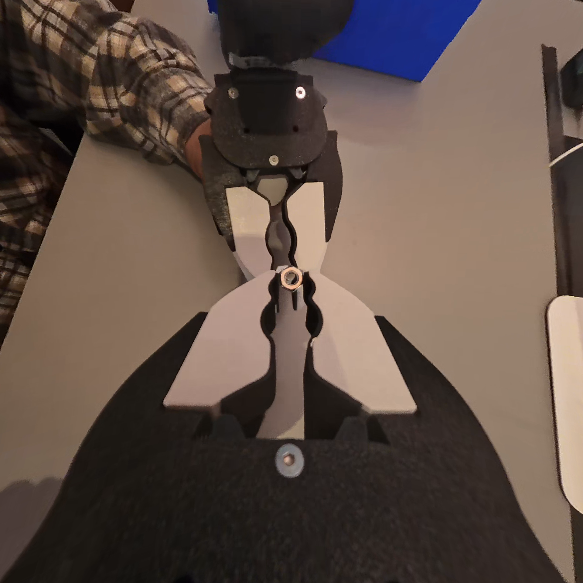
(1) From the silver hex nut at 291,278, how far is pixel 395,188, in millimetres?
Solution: About 245 mm
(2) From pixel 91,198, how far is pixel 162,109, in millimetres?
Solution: About 128 mm
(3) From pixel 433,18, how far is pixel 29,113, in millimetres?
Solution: About 468 mm
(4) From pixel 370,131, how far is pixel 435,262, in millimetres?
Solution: About 188 mm
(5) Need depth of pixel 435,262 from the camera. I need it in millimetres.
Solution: About 292 mm
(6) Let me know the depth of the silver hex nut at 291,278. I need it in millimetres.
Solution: About 138 mm
